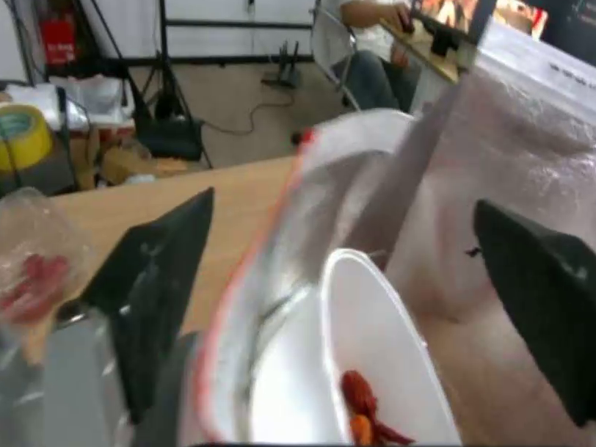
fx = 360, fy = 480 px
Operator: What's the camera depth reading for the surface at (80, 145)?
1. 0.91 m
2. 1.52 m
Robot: 2
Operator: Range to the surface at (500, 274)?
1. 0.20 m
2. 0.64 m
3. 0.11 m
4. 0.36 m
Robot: 3
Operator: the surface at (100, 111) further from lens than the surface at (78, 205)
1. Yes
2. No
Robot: 1
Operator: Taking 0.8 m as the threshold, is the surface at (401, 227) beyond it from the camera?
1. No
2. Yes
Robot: 1
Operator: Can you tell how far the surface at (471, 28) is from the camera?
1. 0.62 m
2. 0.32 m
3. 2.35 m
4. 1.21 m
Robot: 4
